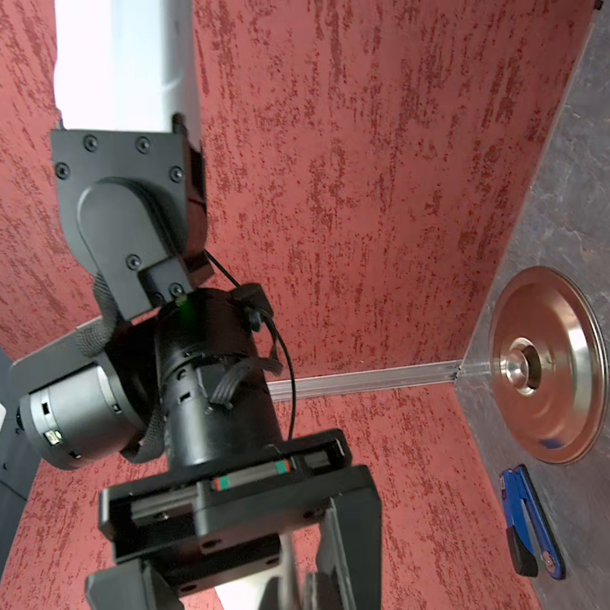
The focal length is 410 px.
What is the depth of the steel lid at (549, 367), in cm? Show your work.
Real span: about 25.7 cm
Edges: (549, 268), (549, 462)
Span in the image = 462 - 268 = 194 px
Depth = focal length * real span / span in the image = 410 * 25.7 / 194 = 54.3 cm
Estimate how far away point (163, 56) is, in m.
0.17
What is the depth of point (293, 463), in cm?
15.8
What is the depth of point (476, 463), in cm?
84.9
